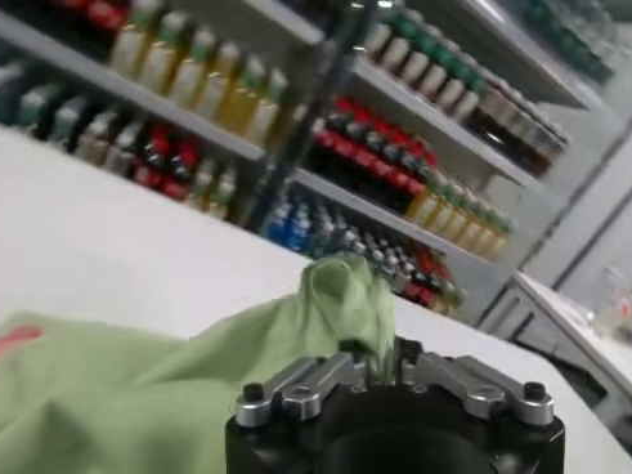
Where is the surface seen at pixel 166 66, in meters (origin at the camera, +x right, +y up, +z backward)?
(-0.378, 0.435, -1.115)

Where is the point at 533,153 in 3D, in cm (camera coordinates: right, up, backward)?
(78.7, 30.0, -145.8)

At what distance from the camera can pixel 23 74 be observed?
116.4 cm

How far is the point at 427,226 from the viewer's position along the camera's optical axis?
4.837 ft

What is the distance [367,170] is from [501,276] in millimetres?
695

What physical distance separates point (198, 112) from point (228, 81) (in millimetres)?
116

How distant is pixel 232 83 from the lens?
3.875 ft

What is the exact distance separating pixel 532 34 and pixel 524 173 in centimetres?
45.8

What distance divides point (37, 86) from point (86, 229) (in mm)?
972

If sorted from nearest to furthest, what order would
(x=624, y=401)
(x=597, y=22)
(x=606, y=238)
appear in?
(x=624, y=401)
(x=597, y=22)
(x=606, y=238)

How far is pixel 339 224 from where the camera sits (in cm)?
146.9

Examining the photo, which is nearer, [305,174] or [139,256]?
[139,256]

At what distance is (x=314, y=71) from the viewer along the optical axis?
1.105m

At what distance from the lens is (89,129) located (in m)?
1.154

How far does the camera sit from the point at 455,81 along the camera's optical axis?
4.212 ft

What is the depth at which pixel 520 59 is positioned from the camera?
1409 mm

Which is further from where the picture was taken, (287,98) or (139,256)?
(287,98)
